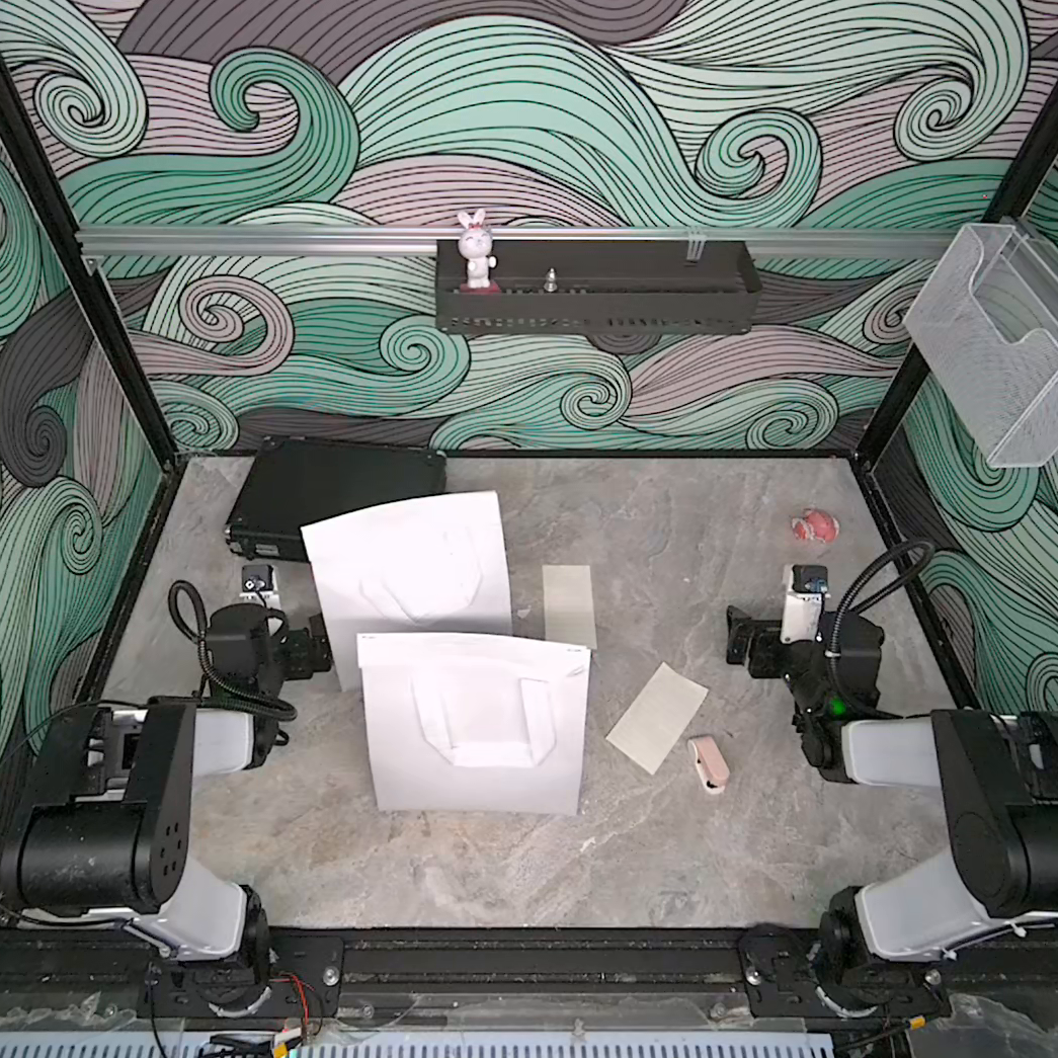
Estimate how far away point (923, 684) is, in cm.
96.4
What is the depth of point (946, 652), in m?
1.050
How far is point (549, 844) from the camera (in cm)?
83.7
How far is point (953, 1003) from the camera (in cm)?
73.2
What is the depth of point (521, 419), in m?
1.223
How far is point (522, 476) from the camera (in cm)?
121.4
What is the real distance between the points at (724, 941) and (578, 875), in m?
0.163
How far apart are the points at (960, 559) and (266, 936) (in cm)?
101.0
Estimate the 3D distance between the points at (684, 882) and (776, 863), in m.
0.107
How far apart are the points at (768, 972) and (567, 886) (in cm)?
21.3
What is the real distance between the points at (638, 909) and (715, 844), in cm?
11.6
